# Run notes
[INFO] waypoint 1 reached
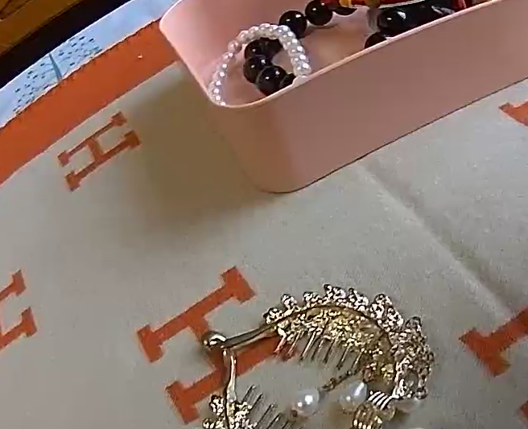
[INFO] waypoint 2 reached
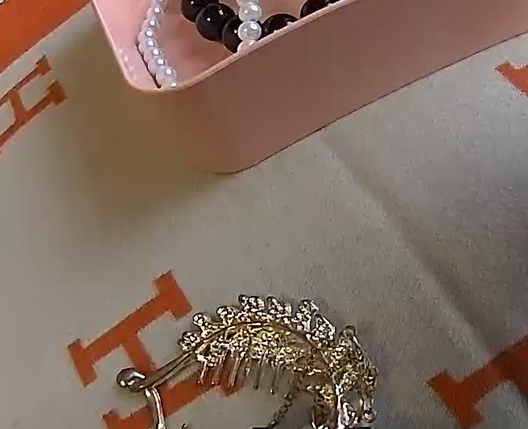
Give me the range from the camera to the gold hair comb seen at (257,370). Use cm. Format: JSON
{"estimate_cm": 13.3}
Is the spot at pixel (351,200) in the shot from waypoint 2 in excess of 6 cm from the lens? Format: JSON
{"estimate": true}
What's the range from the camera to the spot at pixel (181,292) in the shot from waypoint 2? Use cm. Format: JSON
{"estimate_cm": 15.0}
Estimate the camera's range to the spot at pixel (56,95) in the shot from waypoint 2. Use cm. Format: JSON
{"estimate_cm": 20.8}
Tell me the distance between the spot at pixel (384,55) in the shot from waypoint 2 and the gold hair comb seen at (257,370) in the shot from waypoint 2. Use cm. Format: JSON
{"estimate_cm": 10.0}
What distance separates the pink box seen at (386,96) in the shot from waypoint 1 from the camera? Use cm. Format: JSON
{"estimate_cm": 18.1}
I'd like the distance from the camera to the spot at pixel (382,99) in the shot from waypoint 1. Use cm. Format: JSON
{"estimate_cm": 18.1}
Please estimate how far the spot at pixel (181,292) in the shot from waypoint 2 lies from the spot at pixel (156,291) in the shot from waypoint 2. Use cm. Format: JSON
{"estimate_cm": 0.9}
